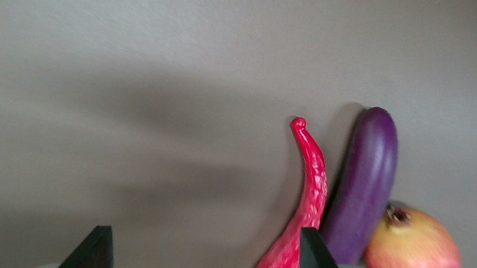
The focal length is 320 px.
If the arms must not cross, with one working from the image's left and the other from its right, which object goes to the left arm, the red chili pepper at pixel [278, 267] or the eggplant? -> the red chili pepper
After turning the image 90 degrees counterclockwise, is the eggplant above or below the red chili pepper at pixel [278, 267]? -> above
